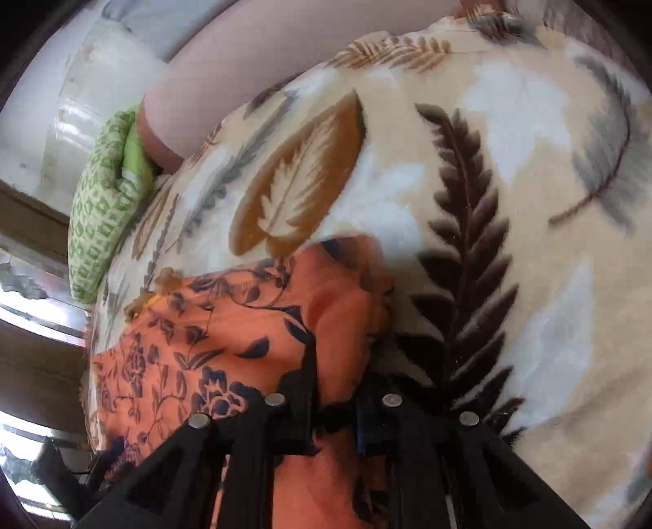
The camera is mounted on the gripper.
Let me know the depth of the spot at pixel (260, 302).
=> Approximately 13.5 cm.
Let me know the depth of the spot at pixel (406, 228).
=> Approximately 11.9 cm.
Let me know the depth of the spot at pixel (362, 248).
=> Approximately 11.1 cm.
Let me know the depth of the spot at pixel (413, 210).
=> Approximately 12.0 cm.
Let me know the depth of the spot at pixel (384, 326).
=> Approximately 10.1 cm.
Let me know the depth of the spot at pixel (386, 94).
=> Approximately 15.4 cm.
What's the distance between the spot at pixel (413, 210) and the spot at pixel (384, 326)?
=> Approximately 6.2 cm.
